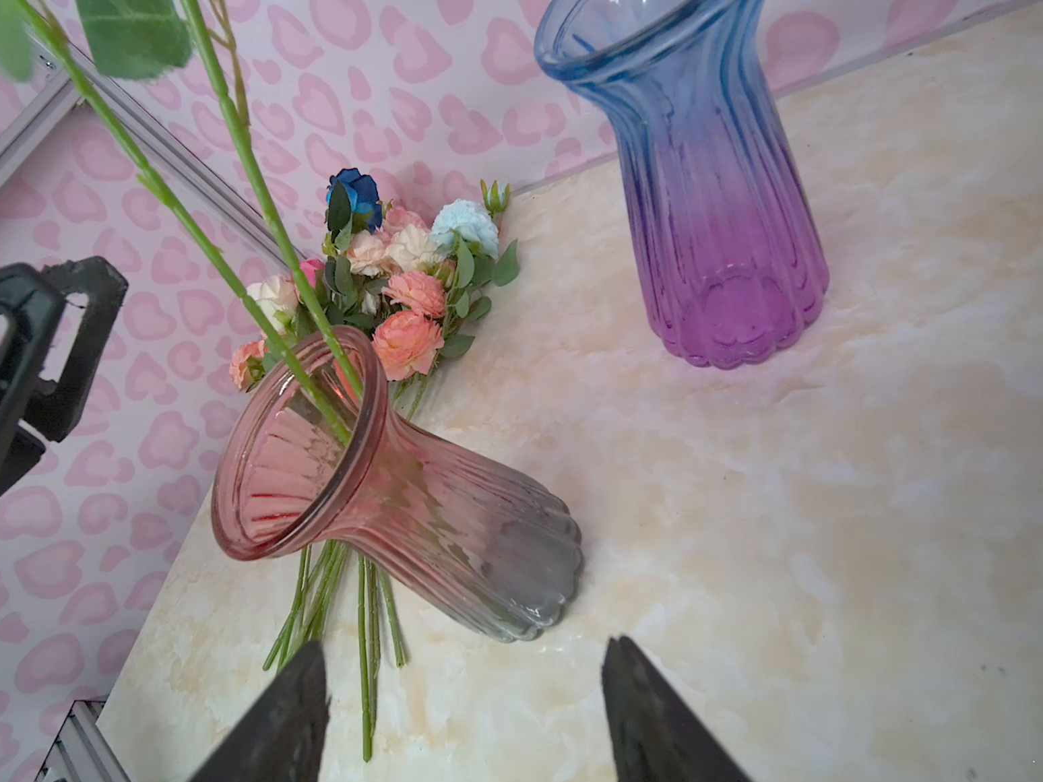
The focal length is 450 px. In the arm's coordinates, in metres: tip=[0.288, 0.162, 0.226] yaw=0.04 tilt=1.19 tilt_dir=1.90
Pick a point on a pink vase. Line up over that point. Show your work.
Pink vase: pixel (459, 523)
Where the gripper would land: (697, 717)
Offset right in the image ≈ -0.064 m
Offset up in the image ≈ 0.076 m
Image right, in the arm's axes = (cos(yaw), sin(yaw)) = (cos(0.04), sin(0.04)) = (0.999, 0.040)
Image up, in the arm's axes = (-sin(yaw), cos(yaw)) = (-0.040, 0.999)
Move = offset right × image right + offset up × image up = -0.064 × (0.999, 0.040) + 0.076 × (-0.040, 0.999) = (-0.067, 0.073) m
Goal = tip + move = (0.288, 0.162) + (-0.067, 0.073) = (0.221, 0.235) m
Distance to move = √((-0.067)² + 0.073²) = 0.099 m
Lined up to begin with (within 0.02 m)? 0.099 ≥ 0.02, so no
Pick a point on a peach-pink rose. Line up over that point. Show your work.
Peach-pink rose: pixel (409, 338)
Where the gripper would land: (697, 717)
Offset right in the image ≈ -0.161 m
Offset up in the image ≈ 0.295 m
Image right, in the arm's axes = (cos(yaw), sin(yaw)) = (cos(0.04), sin(0.04)) = (0.999, 0.040)
Image up, in the arm's axes = (-sin(yaw), cos(yaw)) = (-0.040, 0.999)
Move = offset right × image right + offset up × image up = -0.161 × (0.999, 0.040) + 0.295 × (-0.040, 0.999) = (-0.173, 0.288) m
Goal = tip + move = (0.288, 0.162) + (-0.173, 0.288) = (0.115, 0.450) m
Distance to move = √((-0.173)² + 0.288²) = 0.336 m
Lined up to begin with (within 0.02 m)? 0.336 ≥ 0.02, so no
